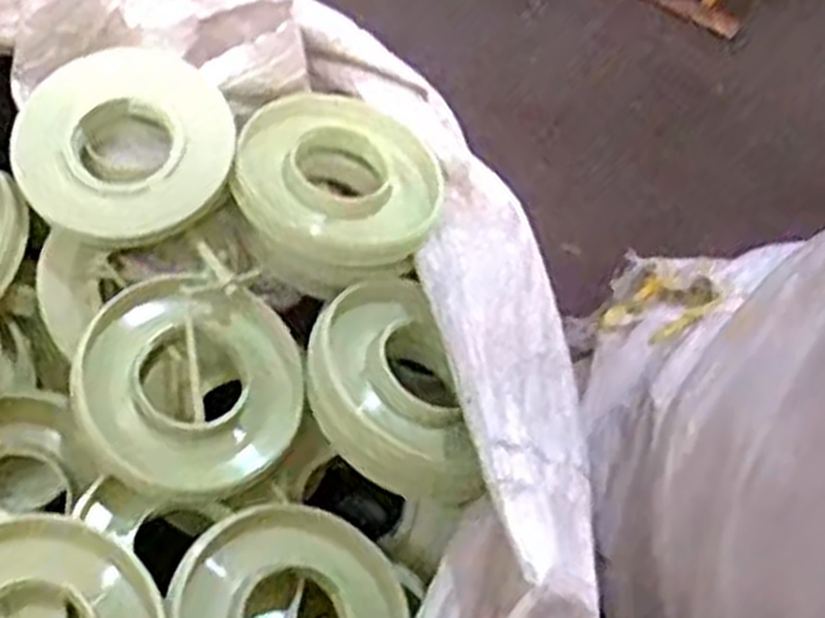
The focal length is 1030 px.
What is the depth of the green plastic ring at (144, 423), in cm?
58.5
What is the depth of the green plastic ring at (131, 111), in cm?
62.5
